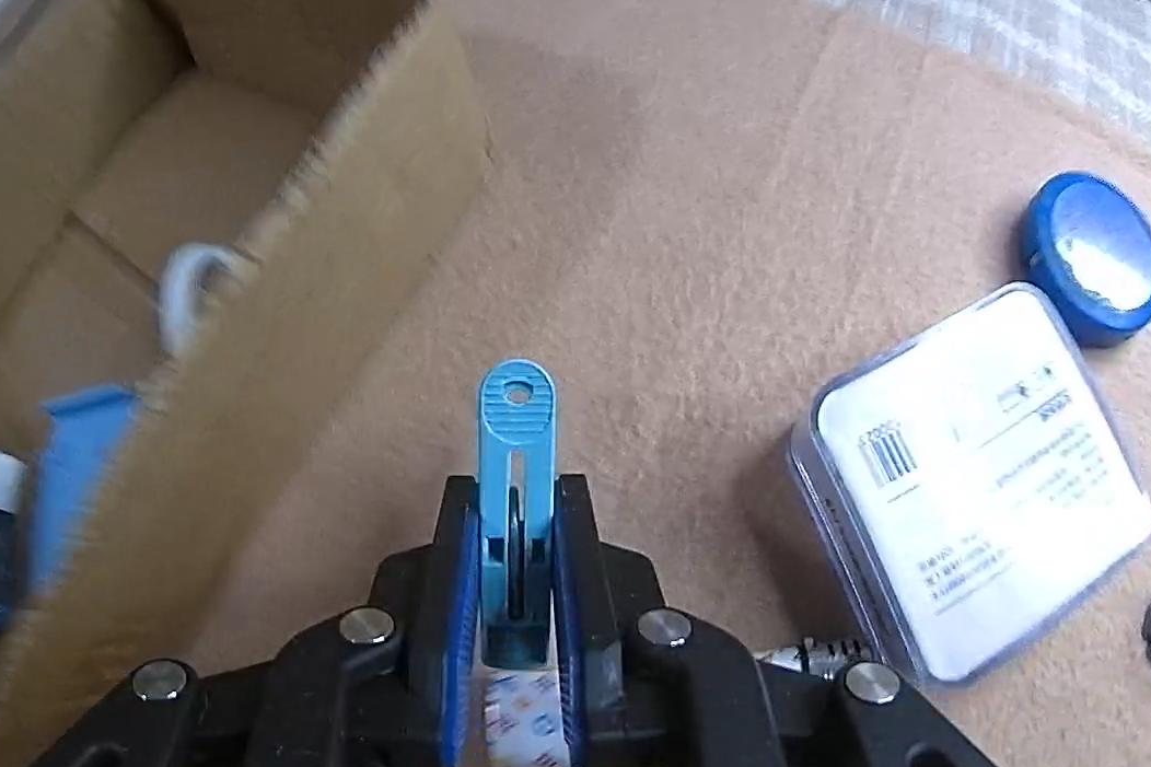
I'm about to grab the teal clip @ (520, 409). How wide is it (centimetres)?
=> 1.2 centimeters
which of the teal clip @ (520, 409) and the cardboard box @ (289, 107) does the camera see from farther away
Options: the cardboard box | the teal clip
=> the cardboard box
Estimate, in the real 3D scene, the distance from the cardboard box @ (289, 107) to the teal clip @ (520, 409).
Options: 38.5 centimeters | 10.0 centimeters | 24.6 centimeters | 15.7 centimeters
=> 15.7 centimeters
